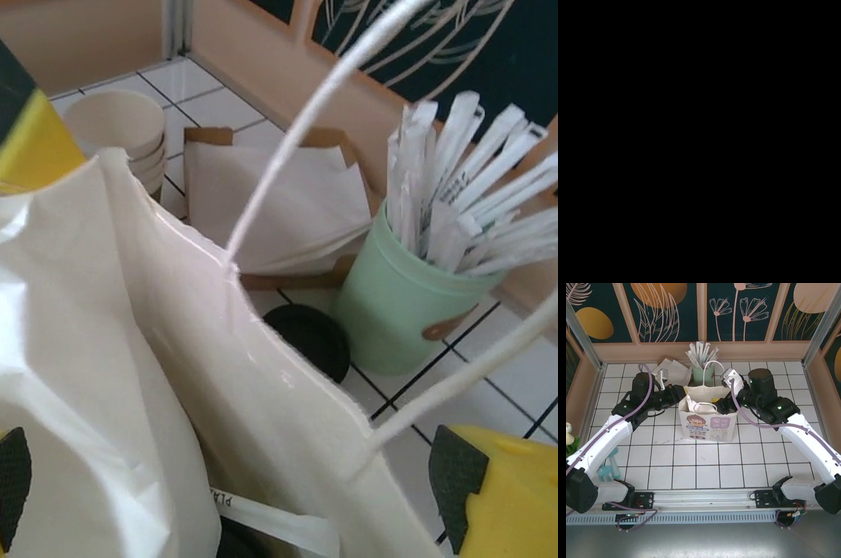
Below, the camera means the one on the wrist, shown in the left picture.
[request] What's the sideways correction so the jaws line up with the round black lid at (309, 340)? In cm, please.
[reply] 8.3 to the right
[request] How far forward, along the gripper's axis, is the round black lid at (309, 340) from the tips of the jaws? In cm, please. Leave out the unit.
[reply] 30.1
